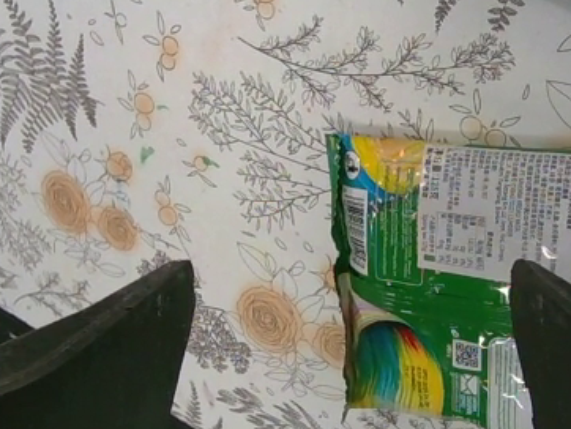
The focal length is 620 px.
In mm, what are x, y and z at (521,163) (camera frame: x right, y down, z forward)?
(85, -18, 215)

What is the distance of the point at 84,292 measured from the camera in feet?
1.337

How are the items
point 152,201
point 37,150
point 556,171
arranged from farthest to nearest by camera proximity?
point 37,150
point 152,201
point 556,171

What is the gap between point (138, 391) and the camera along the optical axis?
0.116 m

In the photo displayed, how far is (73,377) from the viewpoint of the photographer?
0.091 m

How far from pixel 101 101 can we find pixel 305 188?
127 millimetres

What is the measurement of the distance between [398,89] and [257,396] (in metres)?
0.198

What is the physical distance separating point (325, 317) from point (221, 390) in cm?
9.8

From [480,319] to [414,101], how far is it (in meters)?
0.090

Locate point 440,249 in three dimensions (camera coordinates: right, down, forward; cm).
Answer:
(6.0, 1.4, 23.6)

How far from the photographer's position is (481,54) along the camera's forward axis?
22.3cm

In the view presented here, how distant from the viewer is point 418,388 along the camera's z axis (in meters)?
0.257

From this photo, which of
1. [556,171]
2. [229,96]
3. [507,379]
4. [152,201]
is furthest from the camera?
[152,201]

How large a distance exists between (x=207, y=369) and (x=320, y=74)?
0.195m

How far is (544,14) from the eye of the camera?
0.678ft

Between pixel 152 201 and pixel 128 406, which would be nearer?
pixel 128 406

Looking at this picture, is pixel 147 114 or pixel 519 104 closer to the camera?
pixel 519 104

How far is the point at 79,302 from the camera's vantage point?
1.356ft

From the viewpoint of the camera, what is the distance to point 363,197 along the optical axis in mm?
252

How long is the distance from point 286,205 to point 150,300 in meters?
0.179

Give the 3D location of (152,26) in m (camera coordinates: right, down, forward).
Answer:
(-0.063, -0.090, 0.302)

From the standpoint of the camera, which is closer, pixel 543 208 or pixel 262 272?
pixel 543 208

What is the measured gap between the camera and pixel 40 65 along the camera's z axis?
0.354 m
